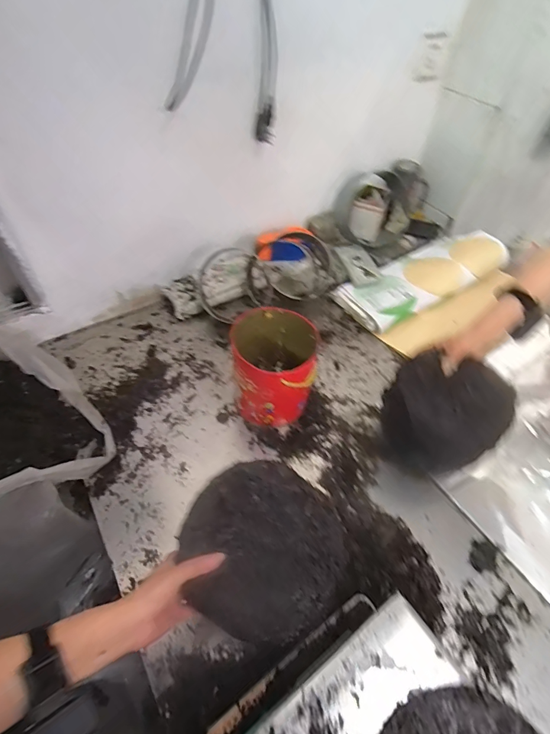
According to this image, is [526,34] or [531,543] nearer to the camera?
[531,543]

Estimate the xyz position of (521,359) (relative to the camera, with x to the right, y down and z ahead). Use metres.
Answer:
(0.616, -0.019, 1.003)

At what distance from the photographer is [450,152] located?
1092 mm

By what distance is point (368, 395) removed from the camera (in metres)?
0.898

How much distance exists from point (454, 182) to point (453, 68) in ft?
0.887

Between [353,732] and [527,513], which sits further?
[527,513]

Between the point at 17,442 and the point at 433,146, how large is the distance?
123.5cm

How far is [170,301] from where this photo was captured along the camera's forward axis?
3.450 ft

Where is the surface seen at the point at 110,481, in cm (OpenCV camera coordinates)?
(-30.6, 21.3, 74.6)

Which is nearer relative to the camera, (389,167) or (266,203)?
(266,203)

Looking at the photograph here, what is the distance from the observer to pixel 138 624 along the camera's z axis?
1.391 ft

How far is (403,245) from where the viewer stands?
3.775 feet

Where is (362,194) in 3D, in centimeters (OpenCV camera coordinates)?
(24.2, -47.9, 111.3)

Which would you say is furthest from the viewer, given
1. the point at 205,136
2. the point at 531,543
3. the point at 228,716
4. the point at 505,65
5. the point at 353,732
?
the point at 505,65

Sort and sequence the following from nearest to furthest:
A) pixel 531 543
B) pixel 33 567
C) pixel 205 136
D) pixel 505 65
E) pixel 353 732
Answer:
1. pixel 353 732
2. pixel 33 567
3. pixel 531 543
4. pixel 205 136
5. pixel 505 65

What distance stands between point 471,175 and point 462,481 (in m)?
0.856

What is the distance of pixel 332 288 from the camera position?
3.561 feet

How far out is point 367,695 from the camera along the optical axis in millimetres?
437

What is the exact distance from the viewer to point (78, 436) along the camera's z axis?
0.765 m

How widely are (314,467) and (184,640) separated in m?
0.351

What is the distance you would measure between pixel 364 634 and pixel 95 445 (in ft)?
1.825

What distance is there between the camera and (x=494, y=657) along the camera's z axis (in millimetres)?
602

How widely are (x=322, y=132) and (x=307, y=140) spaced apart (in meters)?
0.044
